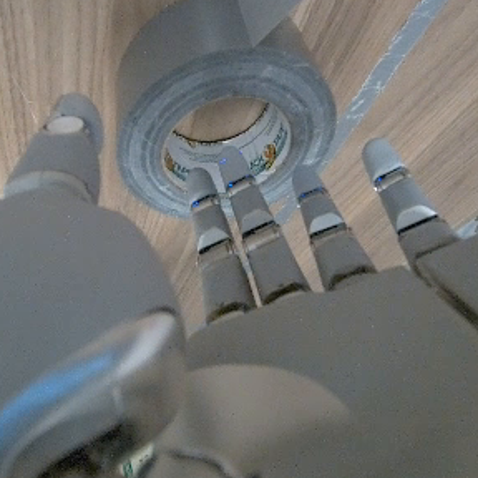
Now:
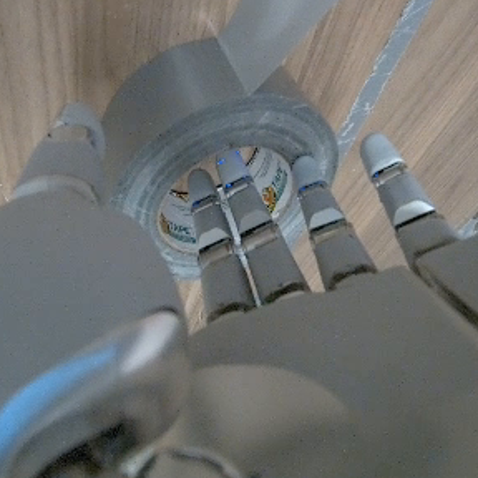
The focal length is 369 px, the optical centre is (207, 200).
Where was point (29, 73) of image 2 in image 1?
[66, 0]
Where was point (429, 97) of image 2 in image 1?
[441, 86]
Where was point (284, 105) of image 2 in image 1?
[291, 63]
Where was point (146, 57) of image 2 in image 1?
[173, 1]
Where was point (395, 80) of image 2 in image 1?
[410, 63]
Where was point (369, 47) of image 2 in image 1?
[387, 25]
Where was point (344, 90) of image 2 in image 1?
[358, 65]
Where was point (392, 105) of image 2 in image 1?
[404, 88]
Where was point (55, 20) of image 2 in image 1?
out of view
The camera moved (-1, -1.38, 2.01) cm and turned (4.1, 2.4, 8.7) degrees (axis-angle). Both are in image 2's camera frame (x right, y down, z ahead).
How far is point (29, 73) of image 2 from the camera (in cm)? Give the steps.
In image 1: (66, 0)
Lens distortion: small, but non-square pixels can throw off triangulation
Depth by eye ≈ 17.0 cm
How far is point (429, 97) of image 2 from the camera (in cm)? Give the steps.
In image 1: (441, 86)
Lens distortion: small, but non-square pixels can throw off triangulation
Depth by eye ≈ 26.6 cm
